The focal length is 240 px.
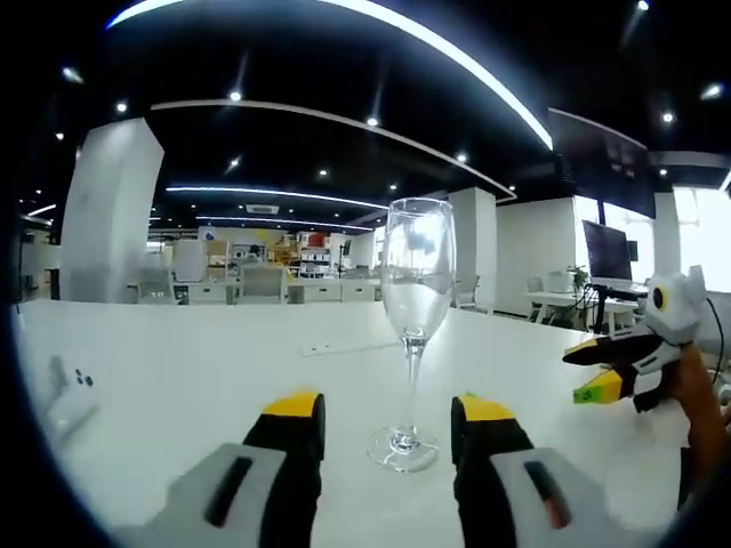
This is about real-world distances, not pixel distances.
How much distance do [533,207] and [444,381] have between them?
18.165 ft

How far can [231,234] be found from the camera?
511.2cm

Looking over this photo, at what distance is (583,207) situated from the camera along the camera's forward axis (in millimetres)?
3310

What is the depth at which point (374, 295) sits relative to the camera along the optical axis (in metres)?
2.77

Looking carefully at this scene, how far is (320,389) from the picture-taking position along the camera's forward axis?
0.997 ft

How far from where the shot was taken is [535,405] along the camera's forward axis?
0.786ft

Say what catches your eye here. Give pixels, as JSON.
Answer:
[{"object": "upright stemmed glass", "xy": [414, 331]}]

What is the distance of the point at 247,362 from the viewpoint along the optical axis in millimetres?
358

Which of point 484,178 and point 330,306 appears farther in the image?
point 484,178

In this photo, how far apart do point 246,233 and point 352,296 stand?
14.192 ft

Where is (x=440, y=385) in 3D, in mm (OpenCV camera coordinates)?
(86, 155, 329)

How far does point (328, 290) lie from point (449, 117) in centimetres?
257.6

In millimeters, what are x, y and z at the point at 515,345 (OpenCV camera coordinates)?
(321, 153, 503)

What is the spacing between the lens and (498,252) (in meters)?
5.30

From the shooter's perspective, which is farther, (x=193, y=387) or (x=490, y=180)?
(x=490, y=180)

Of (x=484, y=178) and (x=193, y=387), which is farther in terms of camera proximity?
(x=484, y=178)

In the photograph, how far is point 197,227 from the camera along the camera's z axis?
188.72 inches

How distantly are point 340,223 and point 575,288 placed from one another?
516.3 centimetres
